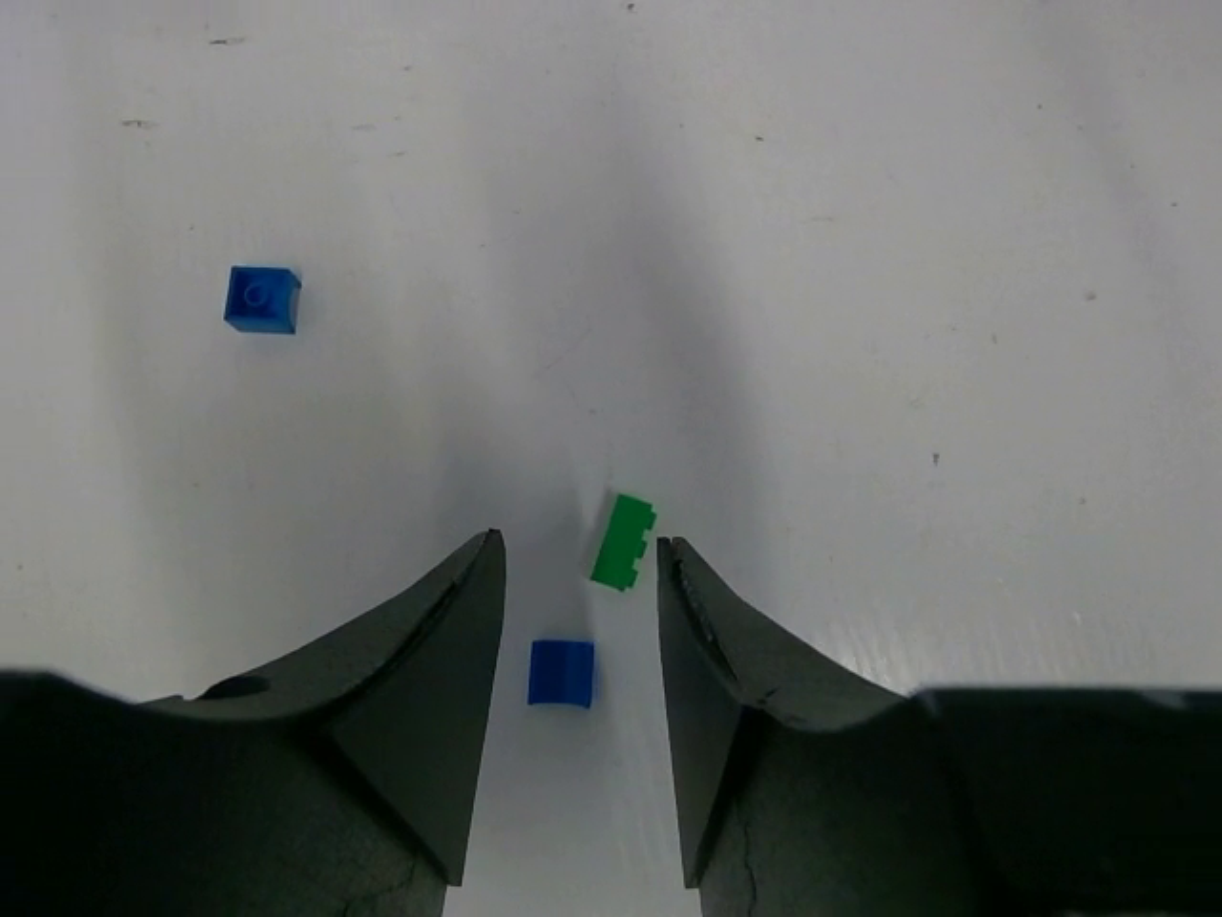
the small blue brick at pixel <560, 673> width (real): 1.6 centimeters
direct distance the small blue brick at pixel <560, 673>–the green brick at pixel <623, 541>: 3.7 centimeters
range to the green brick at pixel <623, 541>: 19.4 centimeters
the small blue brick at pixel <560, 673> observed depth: 18.9 centimeters
